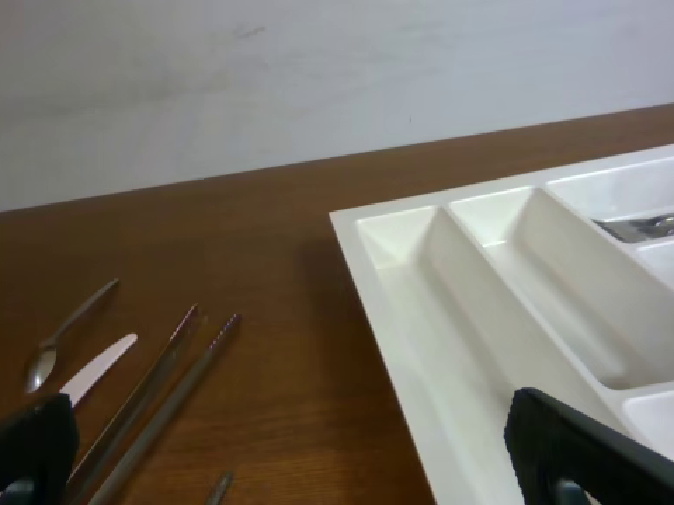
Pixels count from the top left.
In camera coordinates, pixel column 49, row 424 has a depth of 3.2 inches.
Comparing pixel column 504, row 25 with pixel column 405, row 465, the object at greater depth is pixel column 504, row 25.
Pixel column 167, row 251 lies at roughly 18.4 inches from the camera.
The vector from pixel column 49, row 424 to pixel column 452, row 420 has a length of 9.6 inches.
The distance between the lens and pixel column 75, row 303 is 16.1 inches.
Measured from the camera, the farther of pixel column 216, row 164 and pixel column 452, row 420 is pixel column 216, row 164.
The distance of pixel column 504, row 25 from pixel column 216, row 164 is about 15.5 inches.
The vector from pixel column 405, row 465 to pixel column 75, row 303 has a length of 13.1 inches.
